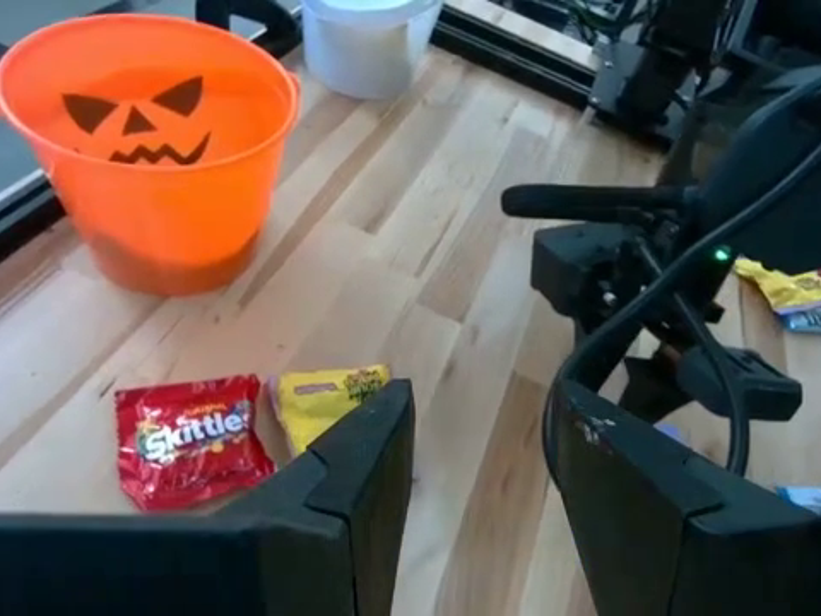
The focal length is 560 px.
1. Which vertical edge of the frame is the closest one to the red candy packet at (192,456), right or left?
left
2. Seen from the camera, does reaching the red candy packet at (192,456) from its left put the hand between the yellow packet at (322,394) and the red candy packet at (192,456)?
no
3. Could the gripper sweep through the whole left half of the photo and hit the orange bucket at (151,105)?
yes
